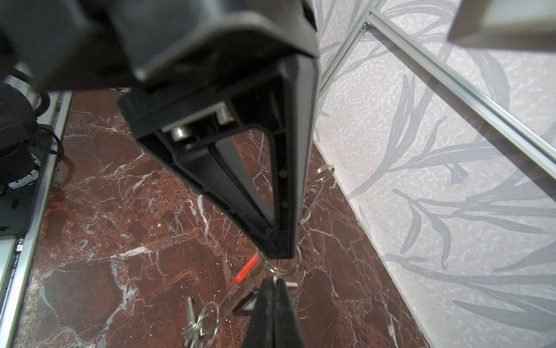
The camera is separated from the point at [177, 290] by 31.5 cm.
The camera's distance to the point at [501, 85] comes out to 40.9 cm.
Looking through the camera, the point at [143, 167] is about 40.6 cm away.
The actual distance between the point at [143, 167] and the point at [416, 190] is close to 67.8 cm.
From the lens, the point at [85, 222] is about 31.1 cm away.
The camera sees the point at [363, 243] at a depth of 57.6 cm.
